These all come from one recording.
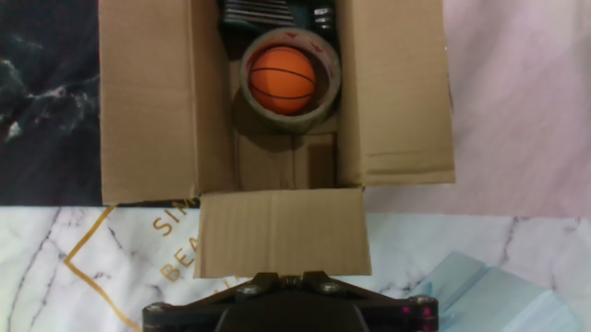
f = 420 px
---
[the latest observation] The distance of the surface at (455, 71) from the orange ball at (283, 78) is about 18.3 cm.
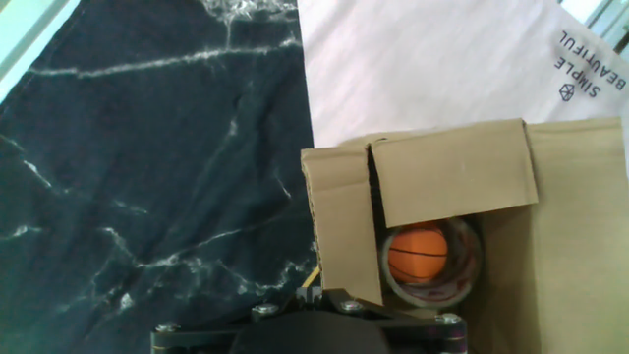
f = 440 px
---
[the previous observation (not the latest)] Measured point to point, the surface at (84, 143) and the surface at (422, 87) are 32.7 cm apart.
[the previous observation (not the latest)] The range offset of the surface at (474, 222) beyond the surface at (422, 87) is 15.1 cm.
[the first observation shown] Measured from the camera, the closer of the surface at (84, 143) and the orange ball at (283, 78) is the orange ball at (283, 78).
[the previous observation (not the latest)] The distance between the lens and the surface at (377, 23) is 27.0 cm.
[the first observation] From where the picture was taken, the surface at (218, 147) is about 33.1 cm away.
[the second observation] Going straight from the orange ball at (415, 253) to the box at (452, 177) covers 10.5 cm.
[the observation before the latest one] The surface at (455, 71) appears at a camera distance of 41.9 cm.
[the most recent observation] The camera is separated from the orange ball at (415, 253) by 38.0 cm.
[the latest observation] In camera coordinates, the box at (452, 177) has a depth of 29.8 cm.
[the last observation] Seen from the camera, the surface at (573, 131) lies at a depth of 29.0 cm.
